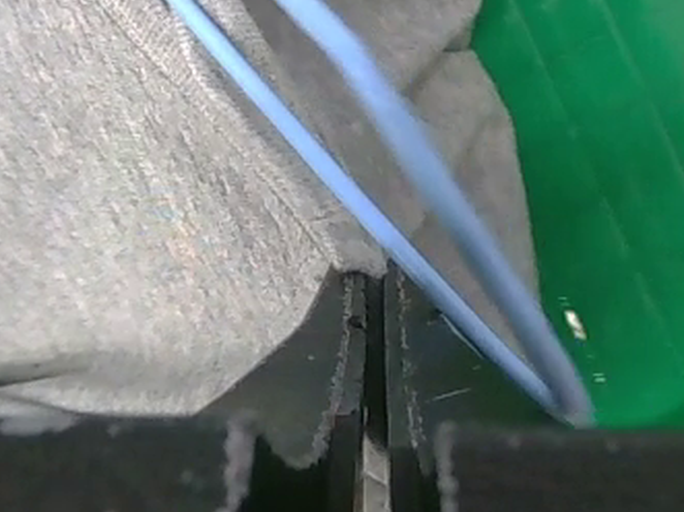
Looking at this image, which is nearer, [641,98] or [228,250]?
[228,250]

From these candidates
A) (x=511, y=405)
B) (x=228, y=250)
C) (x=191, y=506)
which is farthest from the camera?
(x=228, y=250)

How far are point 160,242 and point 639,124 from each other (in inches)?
6.63

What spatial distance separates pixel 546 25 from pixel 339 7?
0.079 m

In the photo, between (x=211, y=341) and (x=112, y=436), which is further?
(x=211, y=341)

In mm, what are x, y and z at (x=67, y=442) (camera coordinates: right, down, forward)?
(-12, 8, 36)

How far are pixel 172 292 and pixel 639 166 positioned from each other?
16.4 cm

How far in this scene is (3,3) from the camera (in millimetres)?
174

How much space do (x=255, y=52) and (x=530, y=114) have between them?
0.145 m

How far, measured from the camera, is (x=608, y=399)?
274mm

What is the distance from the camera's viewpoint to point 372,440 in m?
0.096

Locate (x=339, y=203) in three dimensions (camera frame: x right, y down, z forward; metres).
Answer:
(0.000, -0.010, 0.150)

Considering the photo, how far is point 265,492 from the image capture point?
41 mm

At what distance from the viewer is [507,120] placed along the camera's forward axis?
25.5cm

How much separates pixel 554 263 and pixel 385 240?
14.6cm

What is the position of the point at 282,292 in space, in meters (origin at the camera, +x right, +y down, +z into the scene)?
(-0.013, 0.007, 0.175)

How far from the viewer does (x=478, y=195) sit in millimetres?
246

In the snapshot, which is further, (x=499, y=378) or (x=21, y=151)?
(x=21, y=151)

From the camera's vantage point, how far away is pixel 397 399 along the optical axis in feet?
0.286

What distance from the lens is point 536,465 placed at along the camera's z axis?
0.110 ft

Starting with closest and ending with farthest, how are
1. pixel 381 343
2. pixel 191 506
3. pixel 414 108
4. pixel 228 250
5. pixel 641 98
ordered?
pixel 191 506 < pixel 381 343 < pixel 228 250 < pixel 414 108 < pixel 641 98

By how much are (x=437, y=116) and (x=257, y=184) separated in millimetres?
87

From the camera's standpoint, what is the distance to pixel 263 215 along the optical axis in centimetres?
17.0
